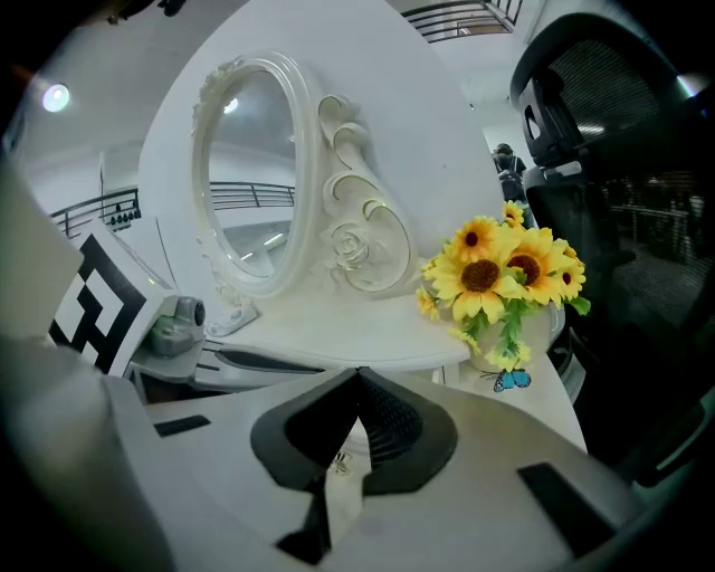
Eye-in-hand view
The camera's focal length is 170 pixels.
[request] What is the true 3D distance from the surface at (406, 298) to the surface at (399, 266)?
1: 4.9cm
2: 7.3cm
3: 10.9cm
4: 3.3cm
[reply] 1: 4.9cm
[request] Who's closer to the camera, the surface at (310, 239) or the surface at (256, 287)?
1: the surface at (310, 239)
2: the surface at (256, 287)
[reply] 1: the surface at (310, 239)
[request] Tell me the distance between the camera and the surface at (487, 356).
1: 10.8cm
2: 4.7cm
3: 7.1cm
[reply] 1: 10.8cm
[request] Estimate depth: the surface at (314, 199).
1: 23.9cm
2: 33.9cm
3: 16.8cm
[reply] 1: 23.9cm
